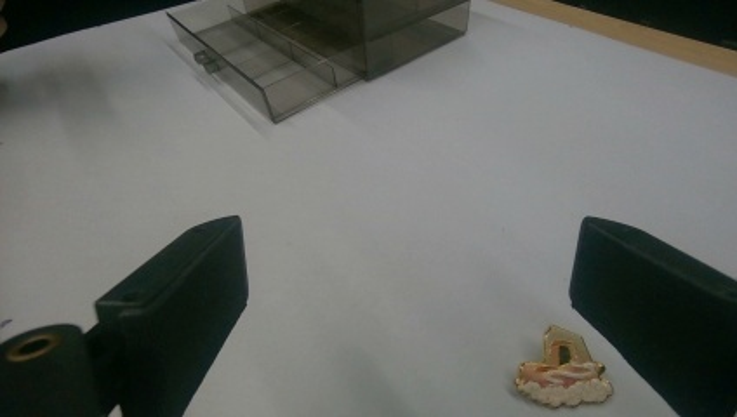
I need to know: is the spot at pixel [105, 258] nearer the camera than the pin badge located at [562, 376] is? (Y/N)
N

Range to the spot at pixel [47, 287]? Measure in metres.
roughly 0.206 metres

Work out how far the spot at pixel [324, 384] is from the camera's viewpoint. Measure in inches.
roughly 6.4 inches

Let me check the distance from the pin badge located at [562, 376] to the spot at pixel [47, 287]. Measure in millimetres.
roughly 261 millimetres

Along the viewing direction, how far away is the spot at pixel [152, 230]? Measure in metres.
roughly 0.231 metres

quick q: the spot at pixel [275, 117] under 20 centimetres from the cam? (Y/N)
N

